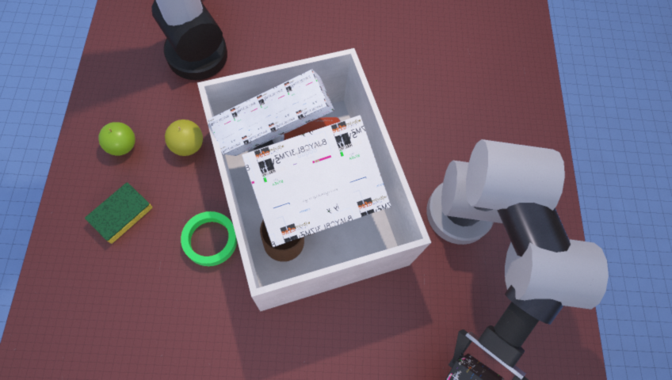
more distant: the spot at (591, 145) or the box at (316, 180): The spot at (591, 145)
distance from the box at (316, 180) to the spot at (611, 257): 129.1 centimetres
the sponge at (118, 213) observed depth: 92.0 centimetres
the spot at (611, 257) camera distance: 163.5 centimetres
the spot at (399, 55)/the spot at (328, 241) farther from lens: The spot at (399, 55)
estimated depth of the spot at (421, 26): 116.6 centimetres
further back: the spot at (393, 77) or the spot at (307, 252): The spot at (393, 77)
